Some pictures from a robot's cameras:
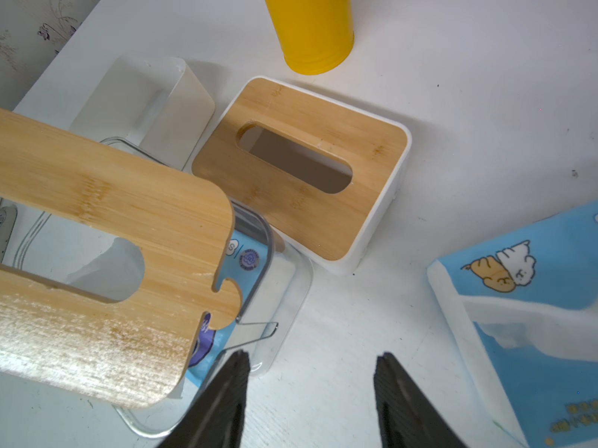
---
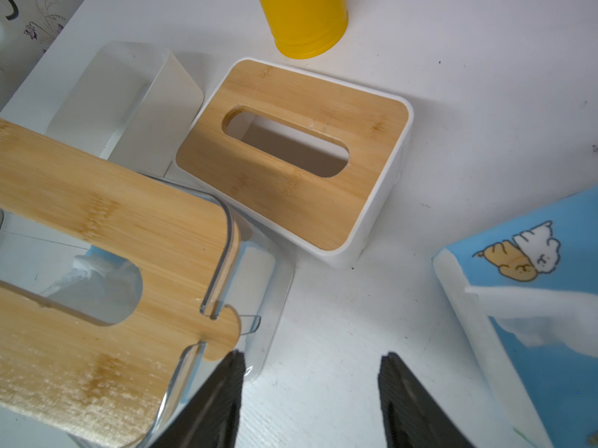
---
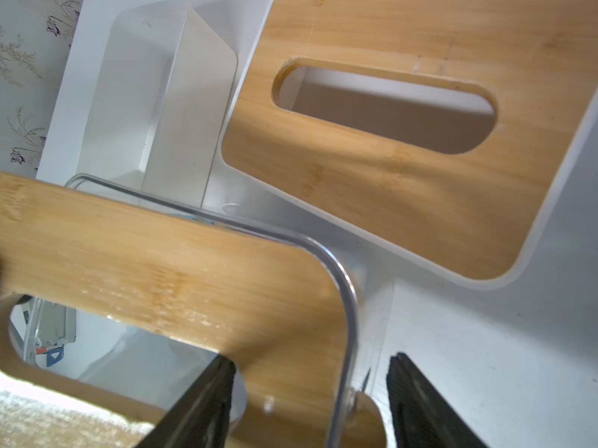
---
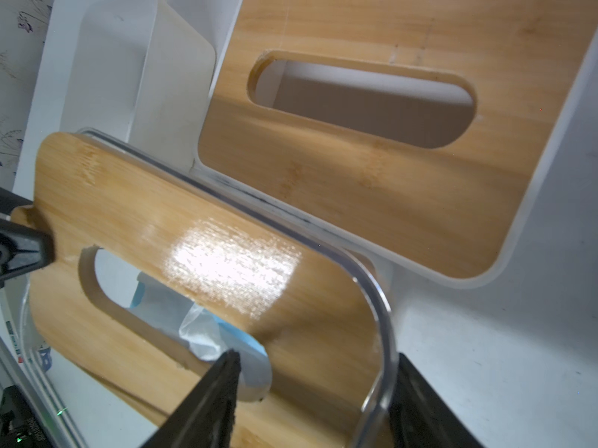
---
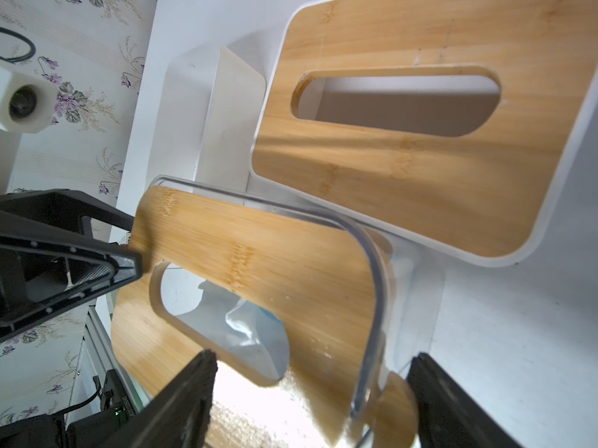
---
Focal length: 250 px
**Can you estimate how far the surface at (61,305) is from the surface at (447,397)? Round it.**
8 in.

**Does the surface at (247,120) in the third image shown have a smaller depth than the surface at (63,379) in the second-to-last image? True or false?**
True.

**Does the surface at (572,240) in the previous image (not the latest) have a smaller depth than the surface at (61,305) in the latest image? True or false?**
True.

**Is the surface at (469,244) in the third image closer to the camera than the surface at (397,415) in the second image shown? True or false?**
False.

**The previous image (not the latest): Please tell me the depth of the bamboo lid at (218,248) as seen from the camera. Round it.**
4 in.

